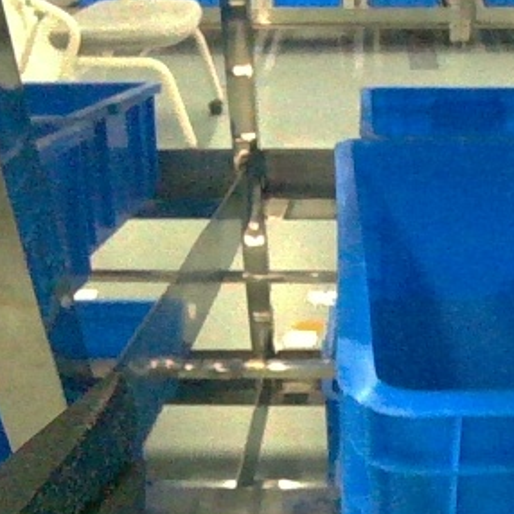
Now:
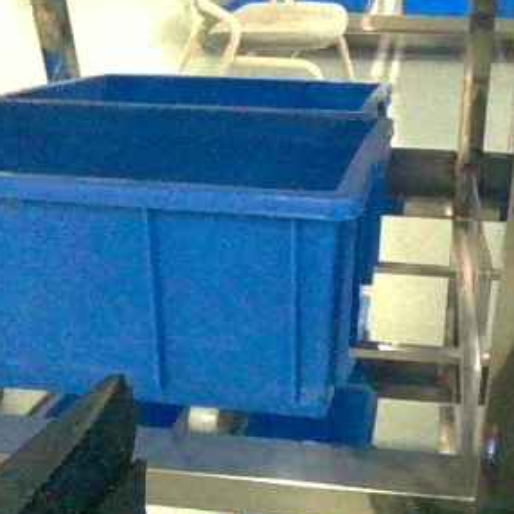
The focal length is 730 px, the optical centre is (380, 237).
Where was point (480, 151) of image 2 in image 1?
[258, 149]
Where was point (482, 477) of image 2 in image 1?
hidden
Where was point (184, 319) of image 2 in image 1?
out of view
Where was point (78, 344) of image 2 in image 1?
out of view
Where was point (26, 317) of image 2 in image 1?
out of view
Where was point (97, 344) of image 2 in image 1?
out of view
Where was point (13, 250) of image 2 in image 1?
out of view
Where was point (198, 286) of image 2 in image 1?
out of view
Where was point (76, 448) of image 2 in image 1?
on the gripper
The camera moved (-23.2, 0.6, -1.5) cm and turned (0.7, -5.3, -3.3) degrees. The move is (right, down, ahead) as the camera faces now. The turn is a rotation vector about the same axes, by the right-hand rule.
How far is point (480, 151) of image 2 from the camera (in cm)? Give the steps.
Match in image 1: (258, 149)
Lens distortion: small
Without the rotation = (258, 149) rotated by (-0.7, 5.3, 3.3) degrees = (332, 154)
Parallax in x = 332 - 480 = -148 px
Pixels from centre = 332 - 380 = -48 px
Depth = (focal length × move right - pixels from centre × move ahead) / parallax = (730 × (-23.2) - (-48) × (-1.5)) / (-148) = (-16936 - 72) / (-148) = -17008 / (-148) = 114.9 cm
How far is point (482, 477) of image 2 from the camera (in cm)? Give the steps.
Match in image 1: hidden, so can't triangulate
Estimated depth ≈ 45.7 cm
